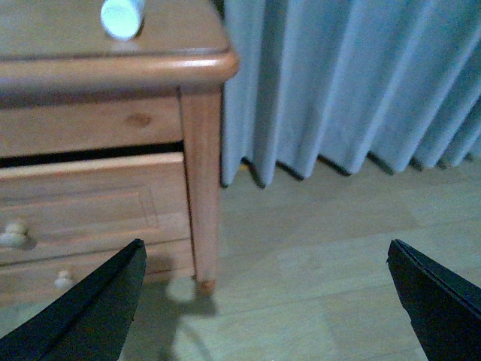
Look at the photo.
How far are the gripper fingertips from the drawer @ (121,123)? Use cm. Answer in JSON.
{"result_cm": 22.5}
